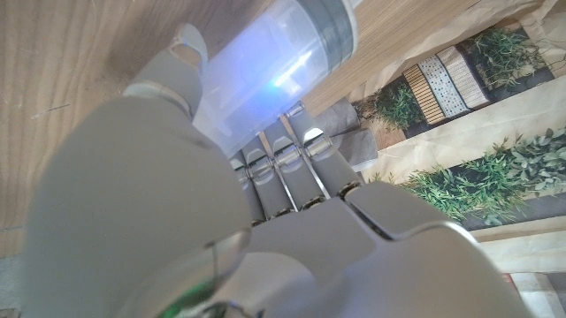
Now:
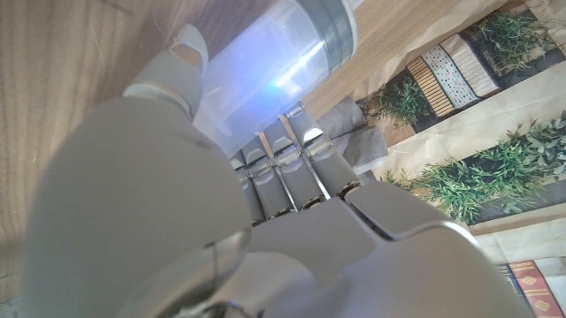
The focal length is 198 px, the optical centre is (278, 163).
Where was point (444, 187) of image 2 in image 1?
[429, 194]
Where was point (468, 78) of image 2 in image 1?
[460, 89]
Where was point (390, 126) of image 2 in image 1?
[382, 130]
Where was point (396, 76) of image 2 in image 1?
[392, 82]
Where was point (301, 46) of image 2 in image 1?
moved
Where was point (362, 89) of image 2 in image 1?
[358, 92]
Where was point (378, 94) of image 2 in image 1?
[373, 98]
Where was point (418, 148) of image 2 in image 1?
[407, 154]
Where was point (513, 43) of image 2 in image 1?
[505, 59]
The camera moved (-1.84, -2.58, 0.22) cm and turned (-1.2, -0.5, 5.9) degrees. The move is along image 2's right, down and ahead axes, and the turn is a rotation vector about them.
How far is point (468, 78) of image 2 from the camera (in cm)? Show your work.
In image 1: (460, 89)
Lens distortion: small, but non-square pixels can throw off triangulation
Estimated depth: about 35.3 cm
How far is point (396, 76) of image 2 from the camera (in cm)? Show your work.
In image 1: (392, 82)
Lens distortion: small, but non-square pixels can throw off triangulation
Estimated depth: about 41.8 cm
